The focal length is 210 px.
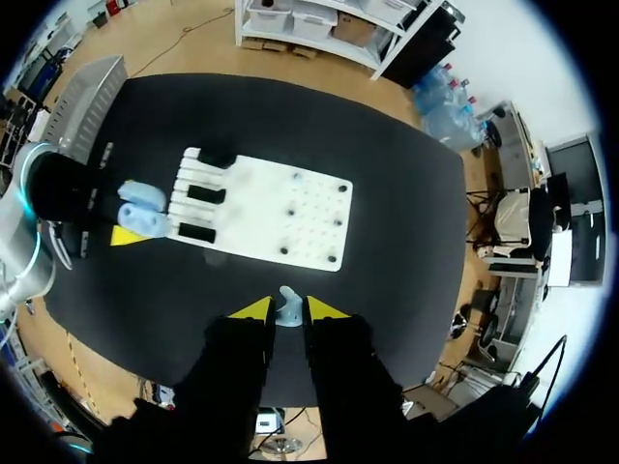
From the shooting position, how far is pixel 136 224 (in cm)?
13.0

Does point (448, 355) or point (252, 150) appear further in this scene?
point (448, 355)

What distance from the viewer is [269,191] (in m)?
0.32

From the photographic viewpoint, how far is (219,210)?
0.30 m

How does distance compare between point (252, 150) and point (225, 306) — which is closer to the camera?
point (225, 306)

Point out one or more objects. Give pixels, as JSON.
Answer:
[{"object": "small pale blue earbud", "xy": [287, 307]}]

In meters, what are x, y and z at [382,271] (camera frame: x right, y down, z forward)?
(0.162, 0.087, 0.358)

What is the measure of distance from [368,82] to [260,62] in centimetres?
85.9

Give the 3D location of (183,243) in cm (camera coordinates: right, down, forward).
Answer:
(-18.4, 2.9, 29.5)

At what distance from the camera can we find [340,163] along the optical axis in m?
0.35

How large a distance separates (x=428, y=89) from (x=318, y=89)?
95.2cm

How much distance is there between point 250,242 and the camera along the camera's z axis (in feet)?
1.02

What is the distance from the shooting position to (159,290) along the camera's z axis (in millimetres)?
281

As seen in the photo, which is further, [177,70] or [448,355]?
[448,355]

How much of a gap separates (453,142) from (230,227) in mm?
1771

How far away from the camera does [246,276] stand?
0.31 metres

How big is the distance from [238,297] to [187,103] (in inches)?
14.74

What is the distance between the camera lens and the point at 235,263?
1.018 feet
